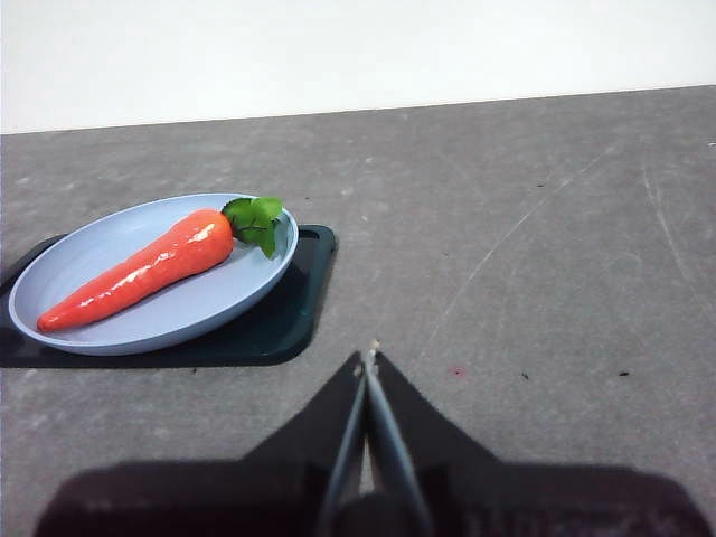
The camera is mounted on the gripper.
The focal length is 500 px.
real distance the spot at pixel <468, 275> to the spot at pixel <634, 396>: 5.3 inches
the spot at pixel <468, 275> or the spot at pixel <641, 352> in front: the spot at pixel <641, 352>
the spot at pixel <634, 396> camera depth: 10.2 inches
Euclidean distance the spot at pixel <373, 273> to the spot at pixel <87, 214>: 12.5 inches
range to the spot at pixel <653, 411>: 9.9 inches
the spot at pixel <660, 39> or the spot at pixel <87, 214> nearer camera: the spot at pixel <87, 214>
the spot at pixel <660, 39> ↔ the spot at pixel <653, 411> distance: 23.0 inches
